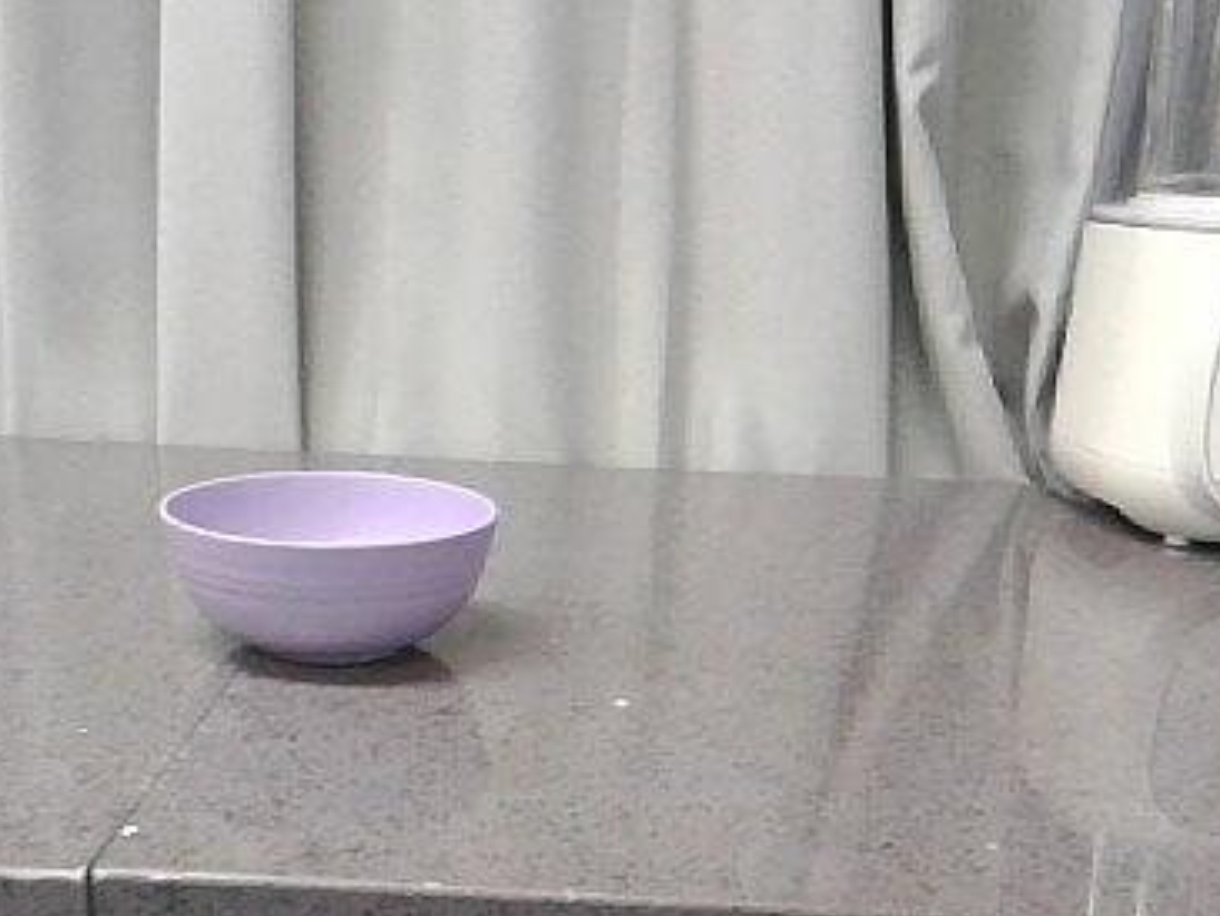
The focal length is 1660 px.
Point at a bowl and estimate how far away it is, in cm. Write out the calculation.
Location: (335, 569)
Opposite edges: (178, 568), (482, 568)
Size in pixels = 482 - 178 = 304 px
True size ≈ 11.5 cm
Depth = focal length × true size / size in pixels = 1660 × 11.5 / 304 = 62.8 cm
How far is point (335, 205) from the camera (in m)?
1.05
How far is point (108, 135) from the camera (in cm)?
103.7
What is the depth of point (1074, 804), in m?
0.55
